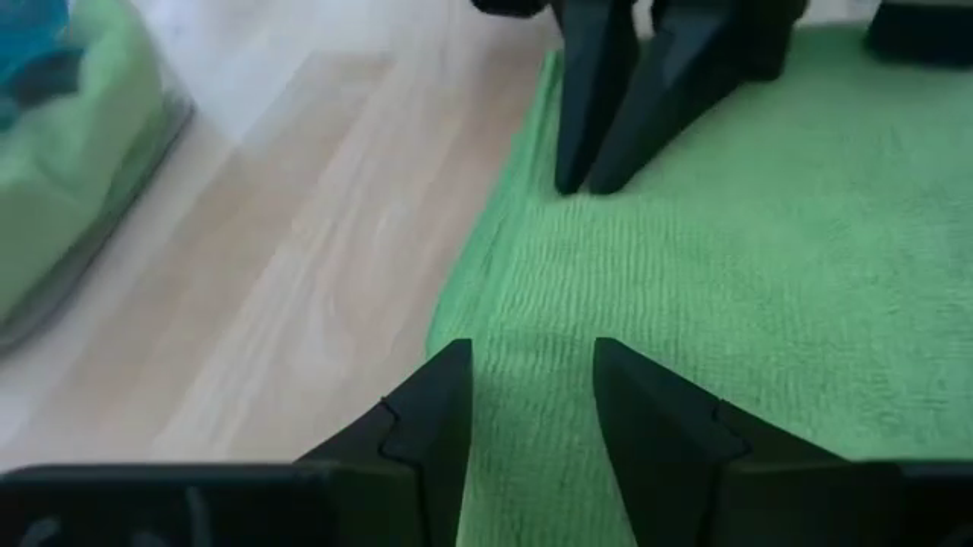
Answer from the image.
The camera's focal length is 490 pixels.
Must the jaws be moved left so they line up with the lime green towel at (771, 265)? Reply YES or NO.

NO

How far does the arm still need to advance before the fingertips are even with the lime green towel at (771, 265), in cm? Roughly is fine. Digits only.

3

